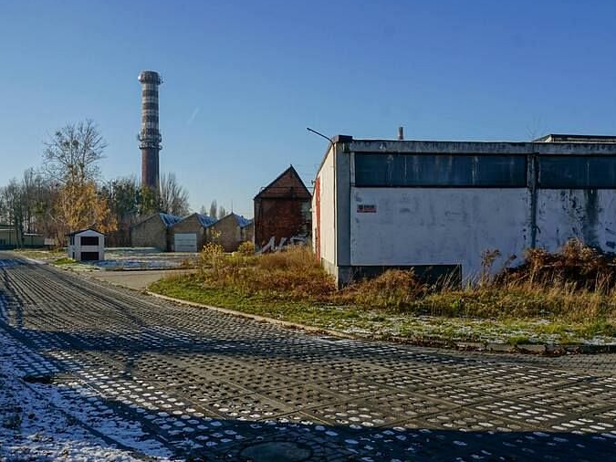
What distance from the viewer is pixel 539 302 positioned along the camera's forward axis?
14.6 meters

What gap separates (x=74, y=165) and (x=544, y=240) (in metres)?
56.7

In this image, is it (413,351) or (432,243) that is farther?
(432,243)

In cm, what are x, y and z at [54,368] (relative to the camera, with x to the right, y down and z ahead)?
(-362, 197, 909)

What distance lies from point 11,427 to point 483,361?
21.0ft

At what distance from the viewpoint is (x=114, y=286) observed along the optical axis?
87.6 feet

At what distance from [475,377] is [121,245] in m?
66.5

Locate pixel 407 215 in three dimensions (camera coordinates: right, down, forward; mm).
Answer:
(3086, -488, 19139)

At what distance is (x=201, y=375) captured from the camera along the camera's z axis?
834cm

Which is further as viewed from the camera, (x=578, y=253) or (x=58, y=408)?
(x=578, y=253)

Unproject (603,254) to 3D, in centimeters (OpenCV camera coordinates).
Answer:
(946, 74, 1933)

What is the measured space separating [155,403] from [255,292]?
12455 millimetres

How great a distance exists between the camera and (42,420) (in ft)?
20.4

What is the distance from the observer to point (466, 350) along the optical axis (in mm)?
10375

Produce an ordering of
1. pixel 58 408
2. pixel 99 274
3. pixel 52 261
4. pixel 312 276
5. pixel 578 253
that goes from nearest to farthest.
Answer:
pixel 58 408 → pixel 578 253 → pixel 312 276 → pixel 99 274 → pixel 52 261

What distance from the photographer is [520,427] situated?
574 centimetres

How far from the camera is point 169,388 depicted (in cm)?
762

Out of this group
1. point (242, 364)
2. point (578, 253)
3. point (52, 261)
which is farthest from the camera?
point (52, 261)

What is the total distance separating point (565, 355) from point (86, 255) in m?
42.3

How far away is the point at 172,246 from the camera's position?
66025mm

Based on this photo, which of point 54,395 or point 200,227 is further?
point 200,227

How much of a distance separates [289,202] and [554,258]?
29576 millimetres

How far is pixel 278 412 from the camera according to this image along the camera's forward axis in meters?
6.45
